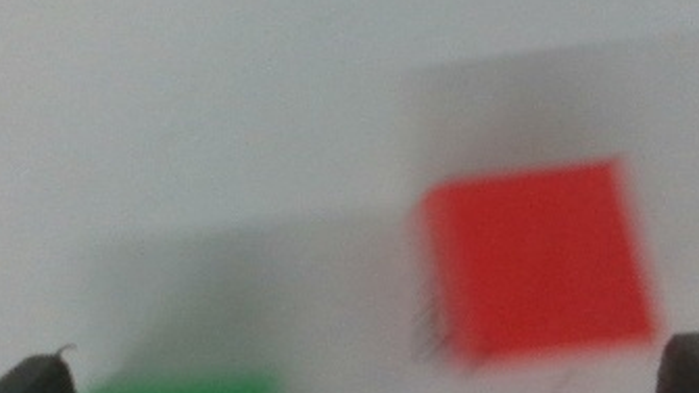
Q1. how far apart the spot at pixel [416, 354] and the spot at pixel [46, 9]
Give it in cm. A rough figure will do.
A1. 16cm.

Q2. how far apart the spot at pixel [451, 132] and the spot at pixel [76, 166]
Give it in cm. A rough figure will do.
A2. 12cm.

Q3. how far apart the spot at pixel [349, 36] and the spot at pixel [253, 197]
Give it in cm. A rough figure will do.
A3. 6cm.

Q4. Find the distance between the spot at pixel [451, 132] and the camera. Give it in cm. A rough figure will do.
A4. 30cm.

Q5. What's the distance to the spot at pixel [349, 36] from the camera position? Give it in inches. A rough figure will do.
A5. 12in.

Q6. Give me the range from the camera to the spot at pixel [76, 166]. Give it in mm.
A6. 287mm.

